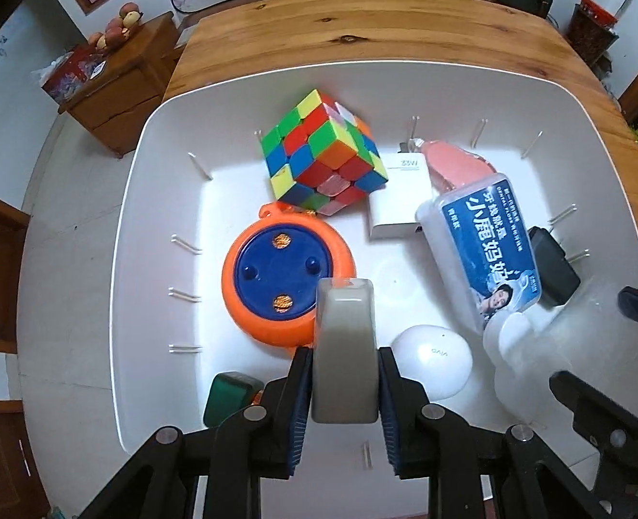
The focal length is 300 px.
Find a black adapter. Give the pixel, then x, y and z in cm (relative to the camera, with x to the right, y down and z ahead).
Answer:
(553,267), at (16.3, 0.3, 15.9)

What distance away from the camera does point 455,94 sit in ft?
0.549

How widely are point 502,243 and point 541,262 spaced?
0.169 feet

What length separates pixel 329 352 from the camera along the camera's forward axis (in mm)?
95

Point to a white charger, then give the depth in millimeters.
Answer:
(396, 195), 184 millimeters

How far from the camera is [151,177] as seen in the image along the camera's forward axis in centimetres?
16.3

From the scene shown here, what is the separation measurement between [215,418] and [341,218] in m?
0.158

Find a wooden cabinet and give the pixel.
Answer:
[115,89]

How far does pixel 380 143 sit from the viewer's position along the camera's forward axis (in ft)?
0.720

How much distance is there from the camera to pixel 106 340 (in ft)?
3.018

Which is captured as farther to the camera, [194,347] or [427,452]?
[194,347]

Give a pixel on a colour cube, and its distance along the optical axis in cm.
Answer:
(324, 152), 14.8 cm

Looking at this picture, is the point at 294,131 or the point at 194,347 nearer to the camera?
the point at 294,131

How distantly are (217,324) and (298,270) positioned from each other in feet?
0.292

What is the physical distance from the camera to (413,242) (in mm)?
201

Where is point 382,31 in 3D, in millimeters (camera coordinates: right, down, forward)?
(72, -288, 284)

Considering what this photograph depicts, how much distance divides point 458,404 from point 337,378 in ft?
0.412

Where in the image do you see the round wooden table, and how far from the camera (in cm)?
(389, 41), 27.5 cm

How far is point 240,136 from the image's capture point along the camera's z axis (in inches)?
8.03

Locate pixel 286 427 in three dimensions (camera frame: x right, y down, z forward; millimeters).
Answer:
(-10, 45, 71)

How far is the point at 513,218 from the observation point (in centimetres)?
14.6

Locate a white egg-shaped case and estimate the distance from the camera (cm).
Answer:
(432, 359), 15.6 cm

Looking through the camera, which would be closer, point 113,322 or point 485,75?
point 113,322
